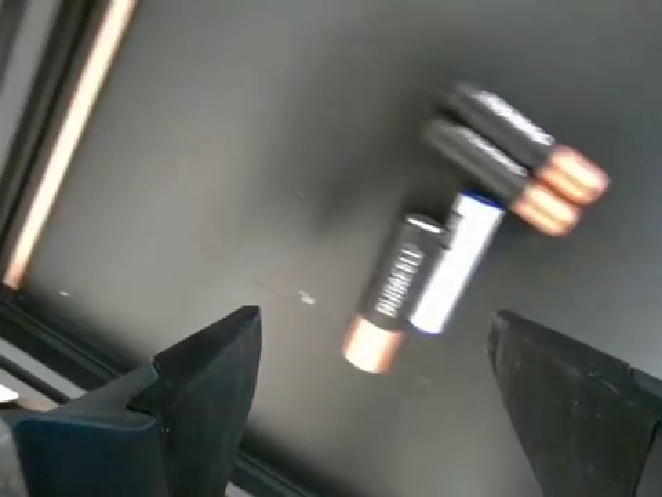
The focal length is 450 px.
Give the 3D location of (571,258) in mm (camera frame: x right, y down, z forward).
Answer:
(67, 3, 123)

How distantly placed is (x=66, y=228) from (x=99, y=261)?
0.048 ft

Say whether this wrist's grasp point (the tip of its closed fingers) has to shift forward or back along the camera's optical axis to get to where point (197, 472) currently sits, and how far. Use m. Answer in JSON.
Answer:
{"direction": "back", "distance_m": 0.040}

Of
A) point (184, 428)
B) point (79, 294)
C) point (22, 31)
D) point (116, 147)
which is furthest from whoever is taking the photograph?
point (79, 294)

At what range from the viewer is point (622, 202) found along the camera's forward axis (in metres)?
0.115

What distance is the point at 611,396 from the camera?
0.211 ft

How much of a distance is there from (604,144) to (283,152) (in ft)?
0.274

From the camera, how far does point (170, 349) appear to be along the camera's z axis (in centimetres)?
7.9

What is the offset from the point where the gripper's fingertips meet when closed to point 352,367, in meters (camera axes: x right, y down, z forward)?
(-0.004, 0.020, 0.039)

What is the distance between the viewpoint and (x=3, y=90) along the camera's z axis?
11.7cm

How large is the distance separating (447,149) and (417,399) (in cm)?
8.4

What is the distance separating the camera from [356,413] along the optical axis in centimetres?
15.6

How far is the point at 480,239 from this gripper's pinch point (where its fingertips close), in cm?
3.8

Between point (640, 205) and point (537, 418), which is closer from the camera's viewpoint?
point (537, 418)

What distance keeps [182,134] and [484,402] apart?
126 mm

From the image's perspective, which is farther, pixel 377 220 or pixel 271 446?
pixel 271 446

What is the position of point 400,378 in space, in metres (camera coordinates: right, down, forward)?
(0.023, 0.043, 0.147)

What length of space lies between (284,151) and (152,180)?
0.043 m

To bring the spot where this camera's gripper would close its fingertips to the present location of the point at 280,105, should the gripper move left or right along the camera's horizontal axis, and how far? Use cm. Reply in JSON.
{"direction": "left", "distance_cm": 2.5}

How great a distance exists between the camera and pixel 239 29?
0.116 meters

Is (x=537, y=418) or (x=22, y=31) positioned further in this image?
(x=22, y=31)

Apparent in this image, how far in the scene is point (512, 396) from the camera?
0.093m

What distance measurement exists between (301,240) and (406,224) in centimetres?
3.3

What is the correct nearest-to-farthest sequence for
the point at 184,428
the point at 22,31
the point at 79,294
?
the point at 184,428, the point at 22,31, the point at 79,294

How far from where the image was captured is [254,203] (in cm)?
13.3

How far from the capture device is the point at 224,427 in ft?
0.263

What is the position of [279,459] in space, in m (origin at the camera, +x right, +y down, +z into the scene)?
(-0.020, 0.080, 0.169)
